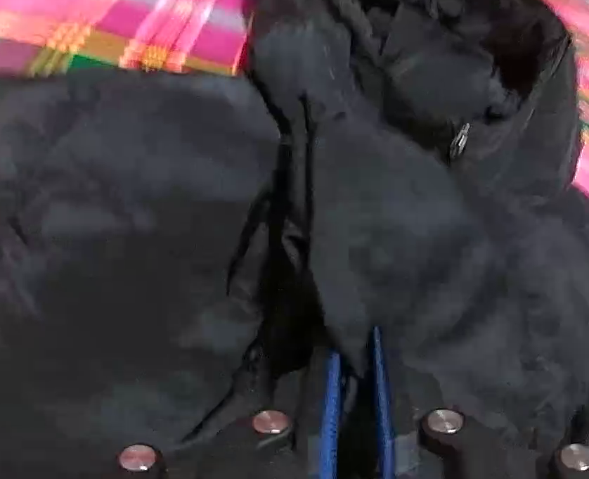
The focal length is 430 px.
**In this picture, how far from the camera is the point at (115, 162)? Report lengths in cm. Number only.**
13.7

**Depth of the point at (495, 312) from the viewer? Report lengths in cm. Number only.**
14.9

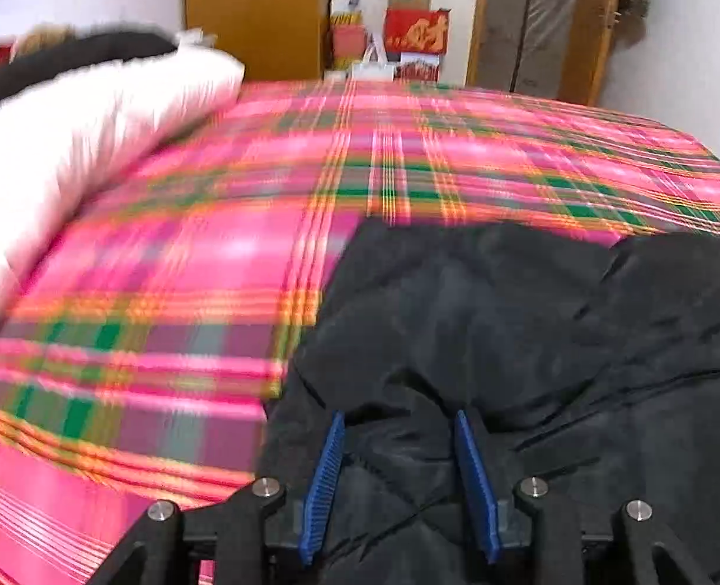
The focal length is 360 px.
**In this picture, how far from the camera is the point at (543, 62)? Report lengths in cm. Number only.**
218.7

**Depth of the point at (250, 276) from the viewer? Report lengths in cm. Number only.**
28.6

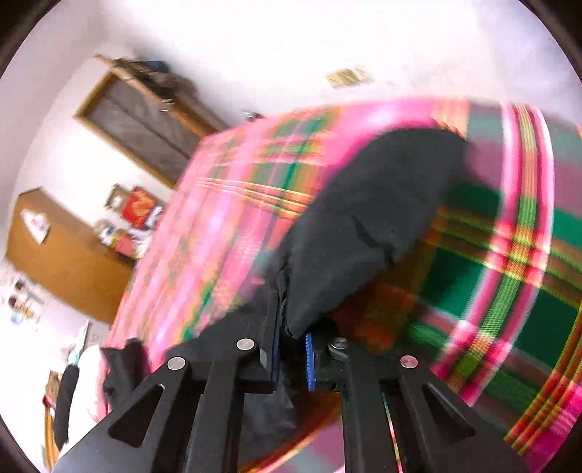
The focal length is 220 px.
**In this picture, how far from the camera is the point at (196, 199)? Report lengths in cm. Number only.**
58.0

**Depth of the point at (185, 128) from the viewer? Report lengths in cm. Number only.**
239.9

